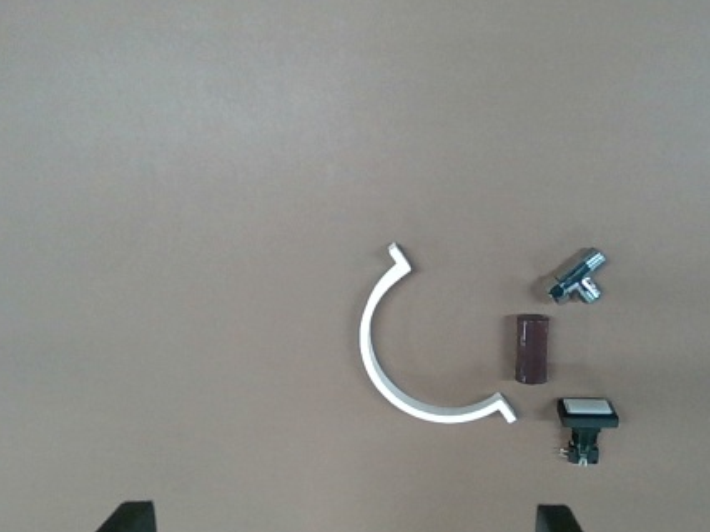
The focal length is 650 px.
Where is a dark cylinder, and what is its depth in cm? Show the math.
Pixel: (531, 369)
Edge pixels: (530, 383), (533, 315)
Span in the image = √((533 - 530)² + (383 - 315)²) = 68 px
Actual span ≈ 6.3 cm
Distance = focal length × actual span / span in the image = 650 × 6.3 / 68 = 60.2 cm
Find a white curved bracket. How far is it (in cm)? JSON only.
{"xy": [497, 403], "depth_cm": 60.0}
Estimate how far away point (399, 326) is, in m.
0.616
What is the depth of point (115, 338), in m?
0.640
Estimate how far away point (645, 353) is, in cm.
60.3
